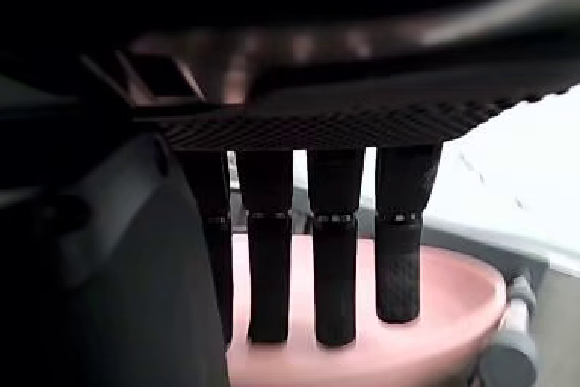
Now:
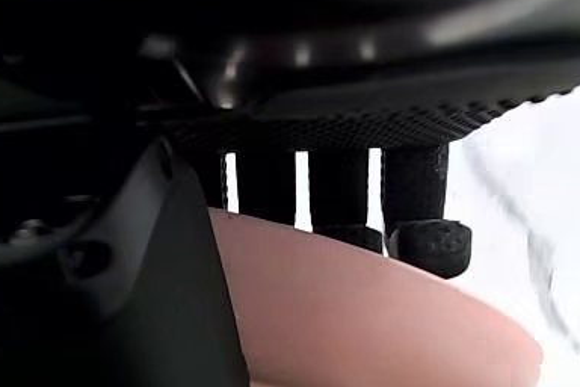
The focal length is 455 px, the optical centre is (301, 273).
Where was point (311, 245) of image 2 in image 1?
moved
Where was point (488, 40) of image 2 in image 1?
on the gripper
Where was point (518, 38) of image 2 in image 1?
on the gripper
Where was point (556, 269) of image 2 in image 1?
out of view
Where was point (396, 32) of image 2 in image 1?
on the gripper
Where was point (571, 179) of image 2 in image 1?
out of view
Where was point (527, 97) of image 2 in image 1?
on the gripper
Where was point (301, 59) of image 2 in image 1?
on the gripper
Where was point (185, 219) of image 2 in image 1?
on the gripper
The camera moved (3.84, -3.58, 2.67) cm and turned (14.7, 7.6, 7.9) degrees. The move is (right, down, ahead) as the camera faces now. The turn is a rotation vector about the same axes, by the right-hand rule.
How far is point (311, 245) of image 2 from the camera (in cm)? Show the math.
Match in image 1: it moved, so can't triangulate
Depth by eye ~ 8.1 cm
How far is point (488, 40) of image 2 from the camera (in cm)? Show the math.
Match in image 1: it moves with the camera, so can't triangulate
Depth by eye ~ 5.0 cm
